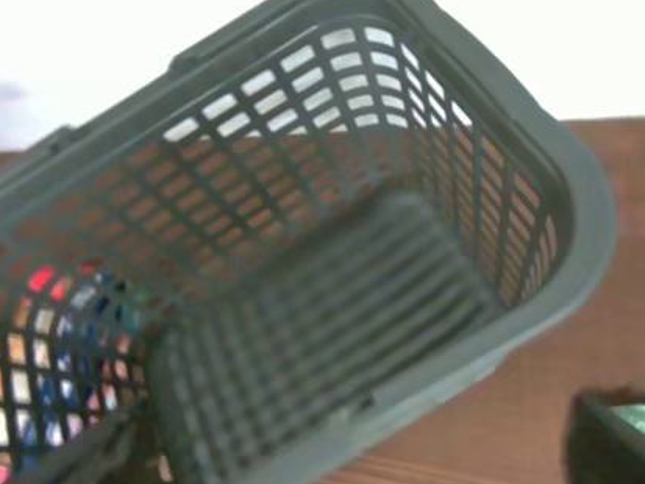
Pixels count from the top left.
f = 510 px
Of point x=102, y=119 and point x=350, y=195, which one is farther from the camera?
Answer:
point x=350, y=195
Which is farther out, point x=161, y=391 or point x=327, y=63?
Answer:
point x=161, y=391
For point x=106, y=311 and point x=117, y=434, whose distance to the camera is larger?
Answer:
point x=106, y=311
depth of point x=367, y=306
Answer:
20.6 inches
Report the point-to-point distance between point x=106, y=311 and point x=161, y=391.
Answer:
4.3 inches
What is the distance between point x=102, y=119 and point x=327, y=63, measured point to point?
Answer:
6.9 inches
